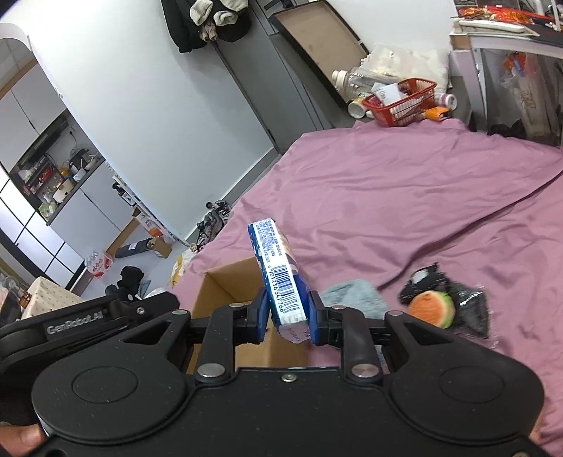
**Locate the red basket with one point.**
404,102

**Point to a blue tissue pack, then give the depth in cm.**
281,277, 13.0 cm

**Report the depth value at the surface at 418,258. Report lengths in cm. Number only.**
33.8

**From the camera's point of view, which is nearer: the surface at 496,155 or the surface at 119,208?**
surface at 496,155

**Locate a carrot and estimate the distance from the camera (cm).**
not in view

